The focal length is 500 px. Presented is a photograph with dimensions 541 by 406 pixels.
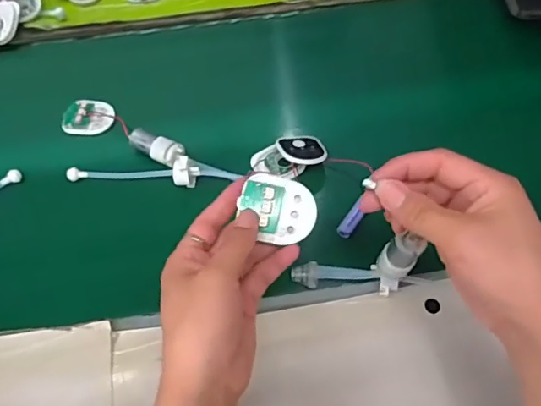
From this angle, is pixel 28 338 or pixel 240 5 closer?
pixel 28 338

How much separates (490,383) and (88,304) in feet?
1.425

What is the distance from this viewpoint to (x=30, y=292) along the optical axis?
1.799 ft

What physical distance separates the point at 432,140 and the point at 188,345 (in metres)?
0.658

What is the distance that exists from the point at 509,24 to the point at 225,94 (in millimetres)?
448

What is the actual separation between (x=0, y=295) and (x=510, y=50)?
72.6cm

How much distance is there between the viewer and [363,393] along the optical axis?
1.359ft

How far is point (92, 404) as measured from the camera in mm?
420

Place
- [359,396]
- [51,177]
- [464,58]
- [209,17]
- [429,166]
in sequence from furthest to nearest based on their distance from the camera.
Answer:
[464,58] → [209,17] → [51,177] → [359,396] → [429,166]

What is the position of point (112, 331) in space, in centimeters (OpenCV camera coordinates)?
(-14.1, 11.5, 44.6)

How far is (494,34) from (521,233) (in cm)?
53.3

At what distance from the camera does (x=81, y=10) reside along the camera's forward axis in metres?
0.689

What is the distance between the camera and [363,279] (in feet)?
1.527

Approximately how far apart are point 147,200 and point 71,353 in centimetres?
22.8

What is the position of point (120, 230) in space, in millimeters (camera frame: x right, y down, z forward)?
(-182, 33, 610)

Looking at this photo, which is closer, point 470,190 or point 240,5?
point 470,190

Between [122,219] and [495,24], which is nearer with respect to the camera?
[122,219]

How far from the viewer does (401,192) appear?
319 millimetres

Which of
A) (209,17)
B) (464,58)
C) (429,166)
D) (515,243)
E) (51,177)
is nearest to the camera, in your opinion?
(515,243)

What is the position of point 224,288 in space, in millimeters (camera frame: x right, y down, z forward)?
(-29, 55, 319)

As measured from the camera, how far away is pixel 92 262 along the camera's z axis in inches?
23.39

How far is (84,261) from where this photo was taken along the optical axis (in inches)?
23.19

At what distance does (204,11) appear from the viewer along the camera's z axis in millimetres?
683
